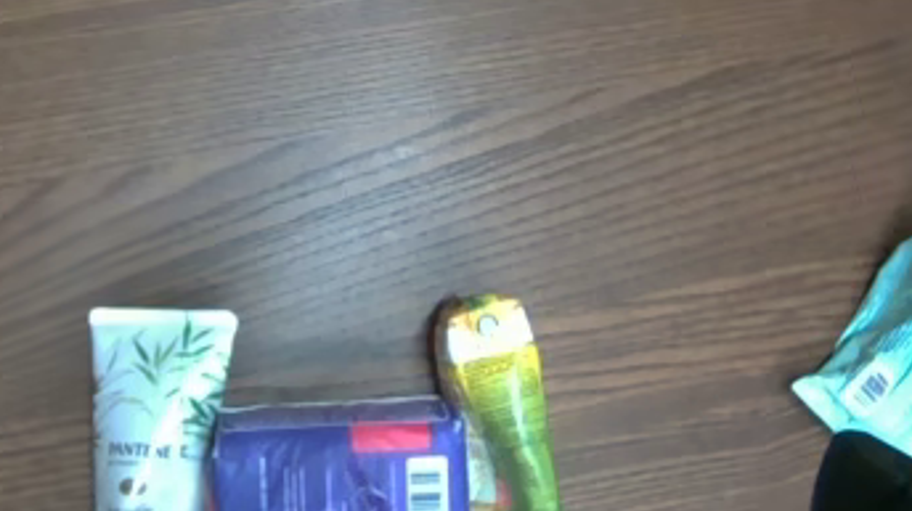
If I wanted my jaws lined up with the green packet @ (486, 345), how far would I slide sideways?
A. 6.7 centimetres to the right
B. 6.7 centimetres to the left
A
Tool tip moves 47 centimetres along its heading. Still short of the green packet @ (486, 345) afterwards?
A. Yes
B. No
B
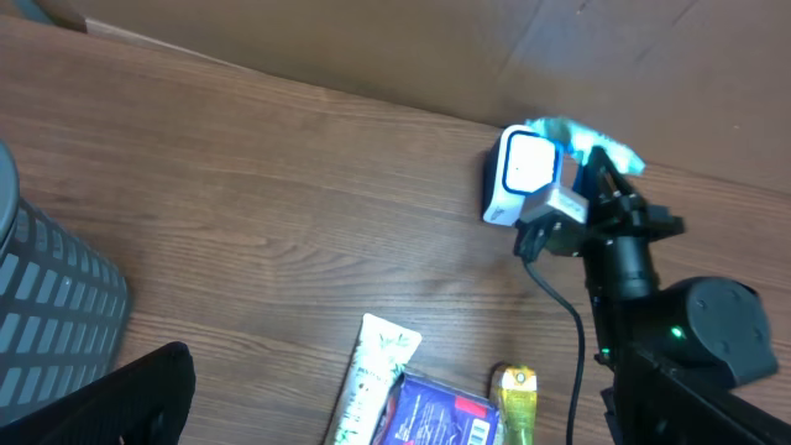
If I wanted my jaws lined up with the grey basket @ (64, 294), how far would I slide sideways?
A. 28.0 centimetres to the left
B. 28.0 centimetres to the right
A
Tool tip moves 16 centimetres along its heading. Still short of the grey basket afterwards?
A. No
B. Yes
B
